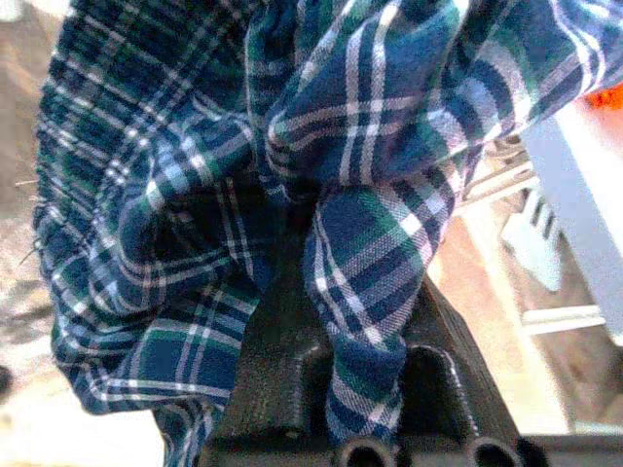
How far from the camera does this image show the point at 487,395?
0.056 metres

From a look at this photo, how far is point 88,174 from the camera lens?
10.5 cm

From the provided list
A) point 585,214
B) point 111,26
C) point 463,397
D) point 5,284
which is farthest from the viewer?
point 5,284

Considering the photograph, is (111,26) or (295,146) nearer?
(295,146)

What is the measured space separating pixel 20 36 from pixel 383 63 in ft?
3.467

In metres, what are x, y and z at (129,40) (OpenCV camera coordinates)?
(-0.044, -0.044, 0.093)

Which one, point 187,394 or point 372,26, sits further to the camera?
point 187,394

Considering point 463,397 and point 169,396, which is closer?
point 463,397

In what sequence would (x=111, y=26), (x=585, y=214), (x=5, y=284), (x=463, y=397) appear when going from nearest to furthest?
1. (x=463, y=397)
2. (x=111, y=26)
3. (x=585, y=214)
4. (x=5, y=284)

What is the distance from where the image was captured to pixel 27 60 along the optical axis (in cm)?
81.7

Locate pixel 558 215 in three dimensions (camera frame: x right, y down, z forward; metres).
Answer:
(0.247, -0.012, 0.403)

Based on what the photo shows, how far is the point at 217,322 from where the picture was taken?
0.315 ft

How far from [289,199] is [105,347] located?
6.8 cm

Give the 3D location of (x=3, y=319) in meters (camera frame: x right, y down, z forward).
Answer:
(-0.533, 0.157, 0.675)

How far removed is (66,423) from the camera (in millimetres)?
681

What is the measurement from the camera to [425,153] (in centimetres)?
5.5

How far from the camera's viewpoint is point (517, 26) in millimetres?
55

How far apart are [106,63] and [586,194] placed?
16.51 inches

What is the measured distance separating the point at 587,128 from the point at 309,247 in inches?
16.21

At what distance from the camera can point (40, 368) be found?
68.2 centimetres

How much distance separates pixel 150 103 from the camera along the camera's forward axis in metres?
0.098

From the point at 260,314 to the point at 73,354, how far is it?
0.073m

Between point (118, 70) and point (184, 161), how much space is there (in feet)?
0.115
